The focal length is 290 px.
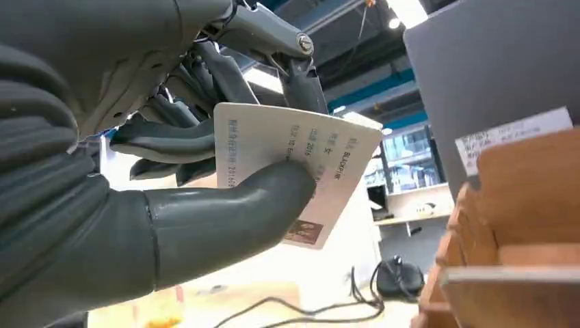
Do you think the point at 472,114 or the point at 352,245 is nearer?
the point at 472,114

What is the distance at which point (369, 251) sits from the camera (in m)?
0.44

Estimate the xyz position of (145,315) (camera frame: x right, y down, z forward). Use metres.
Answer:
(-0.200, 0.201, 0.388)

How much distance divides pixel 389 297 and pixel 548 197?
24.2 centimetres

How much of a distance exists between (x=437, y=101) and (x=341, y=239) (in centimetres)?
24.3

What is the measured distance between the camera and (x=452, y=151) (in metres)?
0.21

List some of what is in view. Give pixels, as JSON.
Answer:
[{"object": "card", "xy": [272, 141]}]

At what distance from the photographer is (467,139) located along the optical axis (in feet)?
0.68

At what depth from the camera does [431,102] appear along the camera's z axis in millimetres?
220

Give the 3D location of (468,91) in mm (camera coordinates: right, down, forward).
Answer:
(122, -52, 204)

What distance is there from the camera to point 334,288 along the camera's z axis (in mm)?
366

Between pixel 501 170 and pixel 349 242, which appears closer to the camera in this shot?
pixel 501 170

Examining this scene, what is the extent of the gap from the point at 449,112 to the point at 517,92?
0.04 meters

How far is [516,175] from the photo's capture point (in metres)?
0.17

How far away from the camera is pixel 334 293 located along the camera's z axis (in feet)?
1.20

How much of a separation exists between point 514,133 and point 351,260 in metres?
0.27

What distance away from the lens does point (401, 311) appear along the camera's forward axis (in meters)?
0.31

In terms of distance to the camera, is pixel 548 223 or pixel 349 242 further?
pixel 349 242
